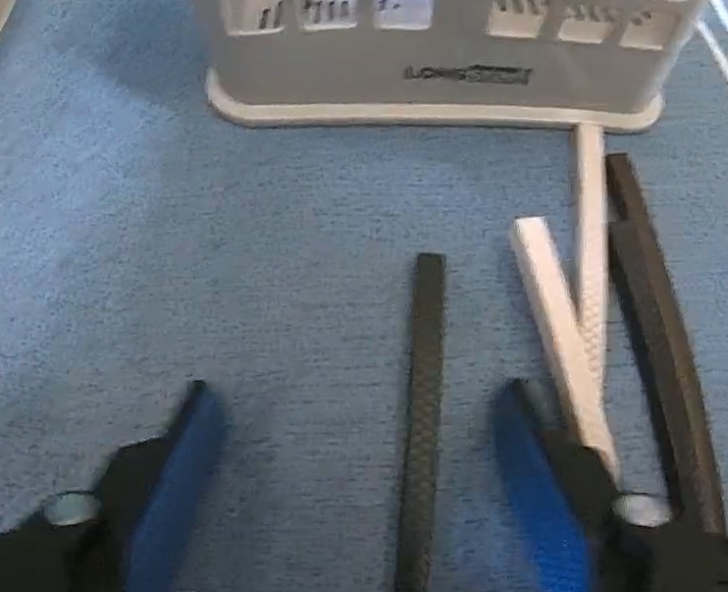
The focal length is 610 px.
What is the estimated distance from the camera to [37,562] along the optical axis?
0.07 m

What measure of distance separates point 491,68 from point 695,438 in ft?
0.30

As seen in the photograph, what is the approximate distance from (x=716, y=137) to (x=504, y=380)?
0.10m

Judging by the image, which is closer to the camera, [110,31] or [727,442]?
[727,442]

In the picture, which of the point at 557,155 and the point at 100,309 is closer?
the point at 100,309

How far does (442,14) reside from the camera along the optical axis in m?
0.11

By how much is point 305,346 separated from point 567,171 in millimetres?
78

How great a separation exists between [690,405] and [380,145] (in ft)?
0.31

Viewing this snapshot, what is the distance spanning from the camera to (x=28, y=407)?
0.367 feet

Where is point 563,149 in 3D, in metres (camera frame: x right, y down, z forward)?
(0.052, -0.037, 0.146)

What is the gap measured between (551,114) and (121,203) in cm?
10.8

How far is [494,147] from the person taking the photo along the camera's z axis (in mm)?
146

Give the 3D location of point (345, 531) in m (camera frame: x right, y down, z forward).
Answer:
(-0.003, 0.044, 0.107)

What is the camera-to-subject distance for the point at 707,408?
0.12 metres

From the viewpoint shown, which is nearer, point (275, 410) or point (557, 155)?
point (275, 410)

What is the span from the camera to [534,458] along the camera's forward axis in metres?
0.10

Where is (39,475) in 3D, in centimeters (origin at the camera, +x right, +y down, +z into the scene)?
(-6.6, 3.8, 10.6)

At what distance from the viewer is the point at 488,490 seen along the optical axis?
0.11m

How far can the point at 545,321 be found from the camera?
119 mm

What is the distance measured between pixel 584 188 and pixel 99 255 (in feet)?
0.38

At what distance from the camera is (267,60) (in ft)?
0.41
